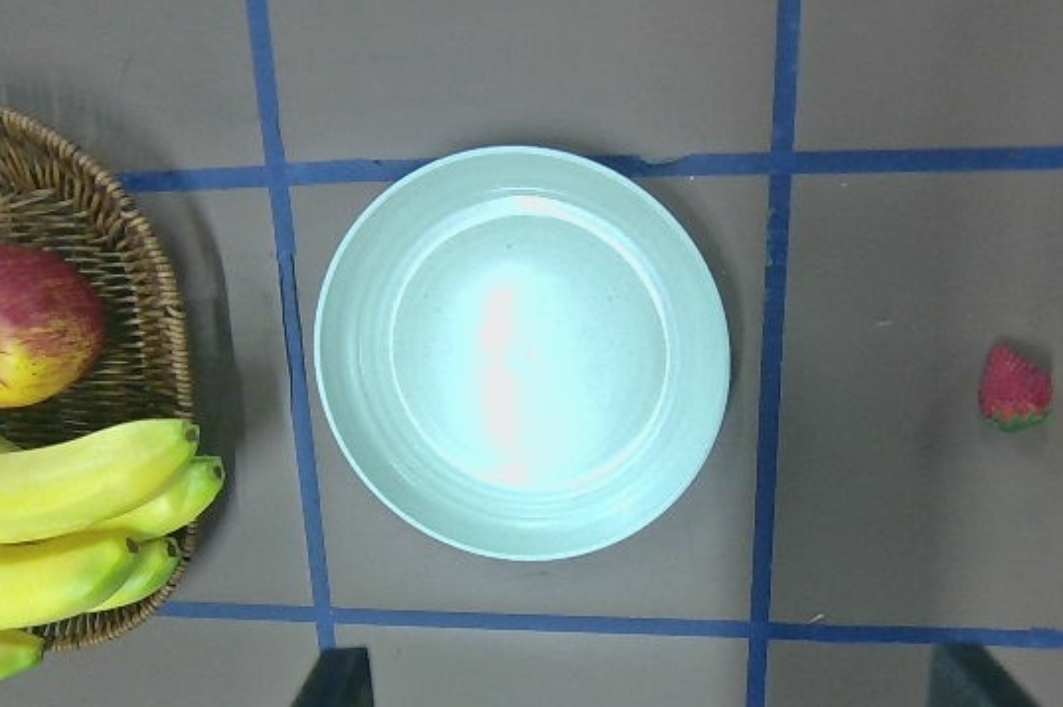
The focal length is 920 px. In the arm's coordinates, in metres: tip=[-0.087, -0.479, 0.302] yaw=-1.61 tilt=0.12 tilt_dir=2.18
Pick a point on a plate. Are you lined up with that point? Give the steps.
Plate: pixel (520, 346)
Spot straight below the gripper: (677, 351)
Gap right in the picture ≈ -0.075 m
Gap up in the picture ≈ 0.002 m
Picture right, in the arm's axes = (cos(yaw), sin(yaw)) = (cos(-1.61), sin(-1.61)) = (-0.039, -0.999)
Picture up, in the arm's axes = (-sin(yaw), cos(yaw)) = (0.999, -0.039)
Move = gap right × picture right + gap up × picture up = -0.075 × (-0.039, -0.999) + 0.002 × (0.999, -0.039) = (0.005, 0.075) m
Target = tip + move = (-0.087, -0.479) + (0.005, 0.075) = (-0.082, -0.404) m
Length of the move = √(0.005² + 0.075²) = 0.075 m
Lined up (within 0.02 m)? 0.075 ≥ 0.02, so no
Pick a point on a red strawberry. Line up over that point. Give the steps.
Red strawberry: pixel (1016, 390)
Spot straight below the gripper: (677, 351)
Gap right in the picture ≈ 0.151 m
Gap up in the picture ≈ -0.014 m
Picture right, in the arm's axes = (cos(yaw), sin(yaw)) = (cos(-1.61), sin(-1.61)) = (-0.039, -0.999)
Picture up, in the arm's axes = (-sin(yaw), cos(yaw)) = (0.999, -0.039)
Move = gap right × picture right + gap up × picture up = 0.151 × (-0.039, -0.999) + (-0.014) × (0.999, -0.039) = (-0.020, -0.150) m
Target = tip + move = (-0.087, -0.479) + (-0.020, -0.150) = (-0.107, -0.629) m
Length of the move = √((-0.020)² + (-0.150)²) = 0.151 m
Lined up before the move (within 0.02 m)? 0.151 ≥ 0.02, so no
